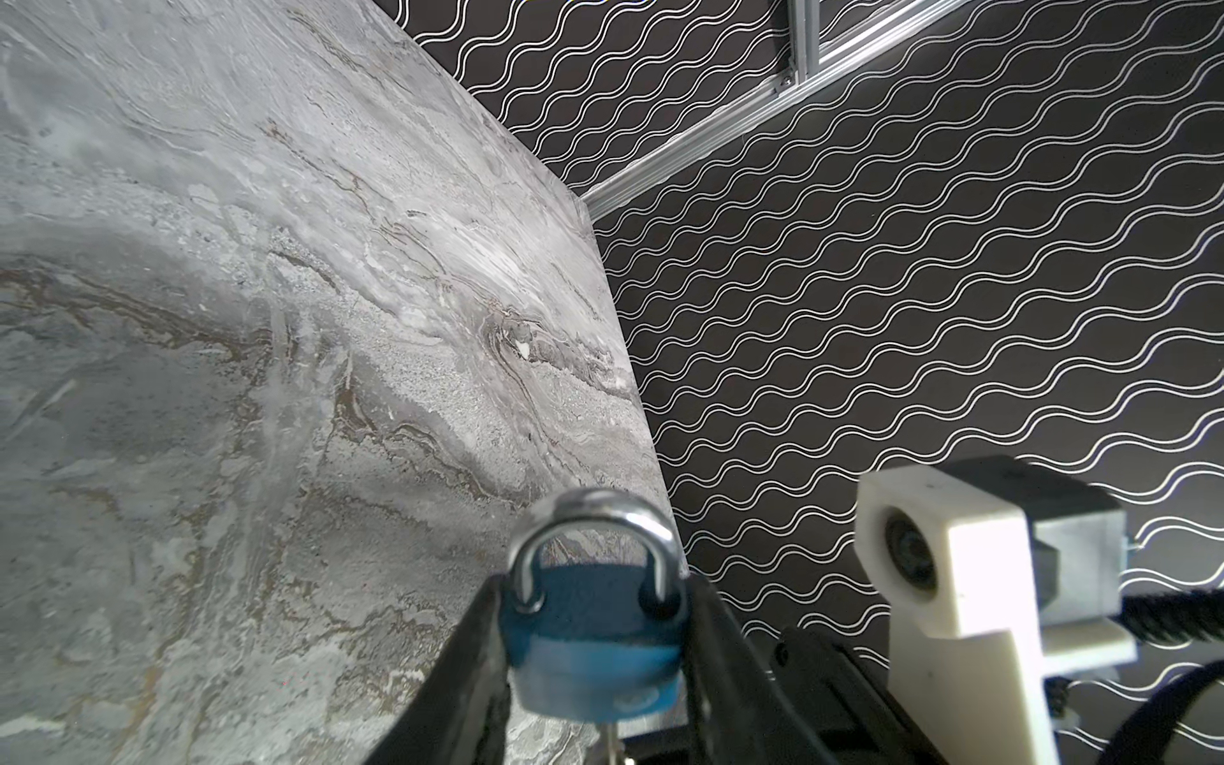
Ignore everything else; how wide is the small blue padlock near (x=593, y=619)? In mm, please. Number only.
Answer: 35
what depth is the steel shackle near (x=580, y=508) at
In mm, please. Number only.
Answer: 74
